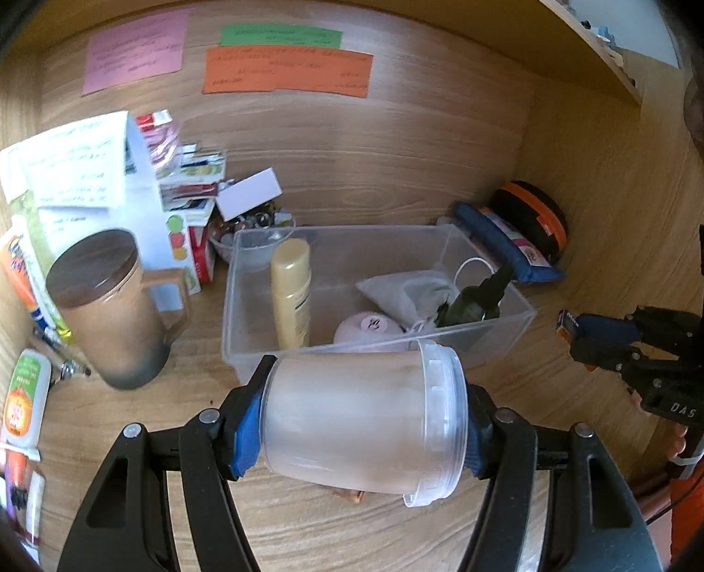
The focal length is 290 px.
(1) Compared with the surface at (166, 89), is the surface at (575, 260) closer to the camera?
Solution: no
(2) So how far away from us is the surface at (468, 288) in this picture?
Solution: 23.5 centimetres
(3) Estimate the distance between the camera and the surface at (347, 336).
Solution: 22.9 centimetres
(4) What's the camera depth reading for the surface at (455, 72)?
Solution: 31.8 centimetres
